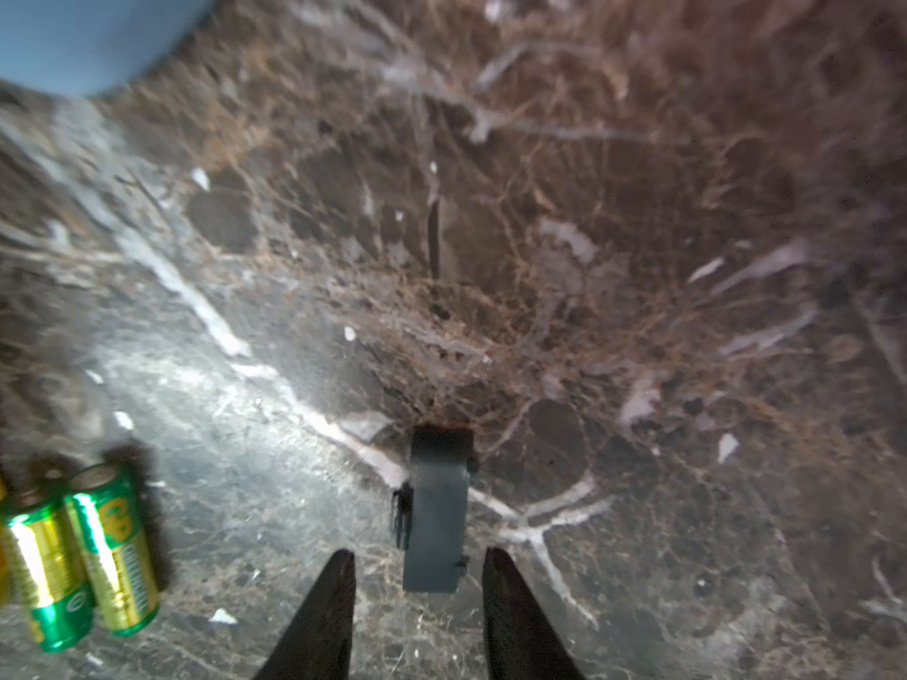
**Question:** Alignment to the clock at [41, 40], two components please: lateral and vertical. No need to be exact.
**Answer:** 5 centimetres to the left and 10 centimetres up.

**Question:** What offset, measured in the gripper's frame, separates the fingertips from the dark cover at [435, 499]? No need to be exact.
**Answer:** 1 centimetre to the right, 0 centimetres up and 2 centimetres forward.

